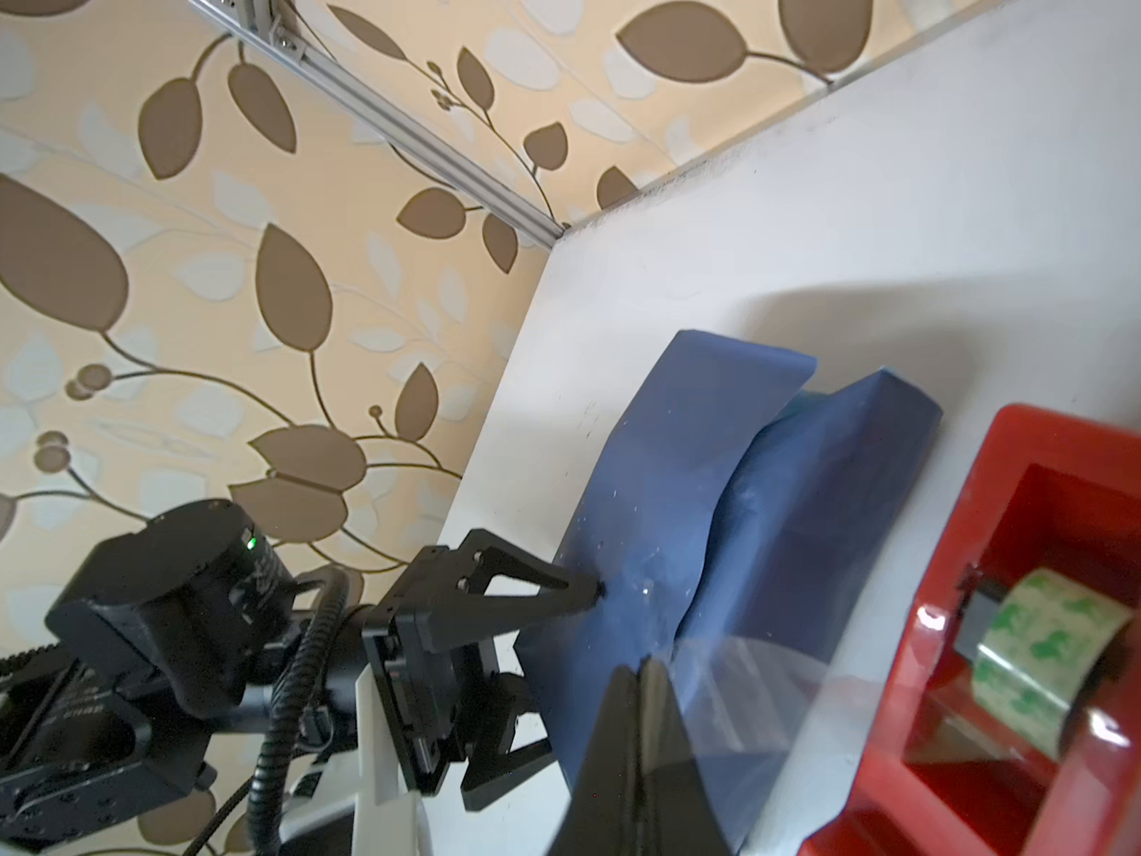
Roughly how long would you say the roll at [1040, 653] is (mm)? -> ~38 millimetres
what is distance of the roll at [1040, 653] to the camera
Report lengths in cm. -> ~11.3 centimetres
